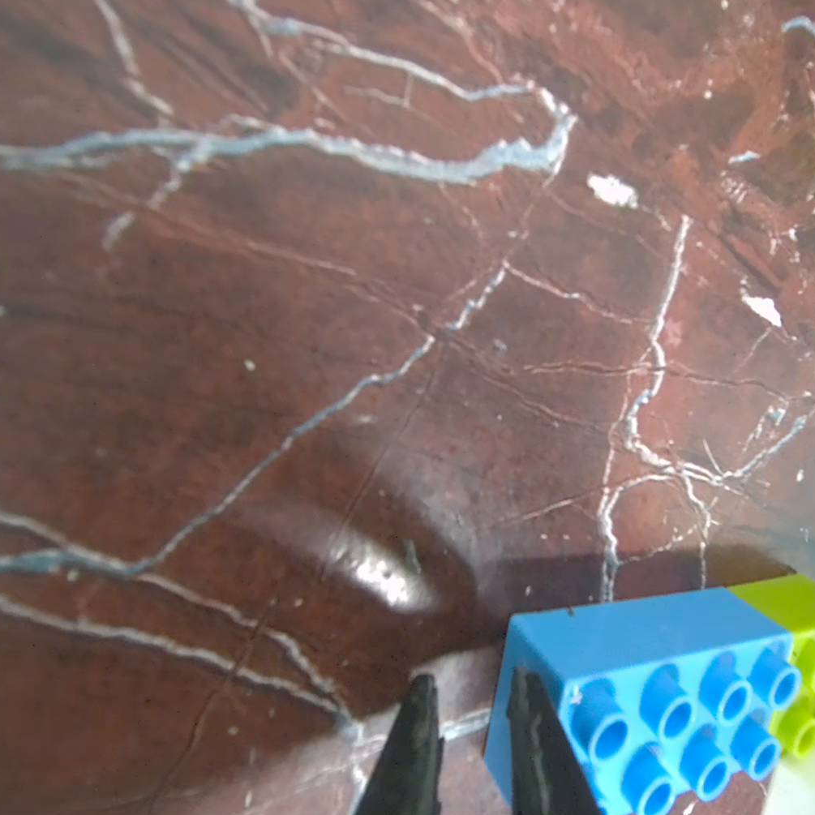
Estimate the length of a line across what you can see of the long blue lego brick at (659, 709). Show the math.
Real size: about 6.5 cm
Opposite edges: (489, 732), (798, 691)
Size in the image = sqrt((798 - 489)^2 + (732 - 691)^2) = 312 px
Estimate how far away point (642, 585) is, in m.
0.12
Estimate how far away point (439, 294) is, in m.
0.09
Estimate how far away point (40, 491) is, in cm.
6.8
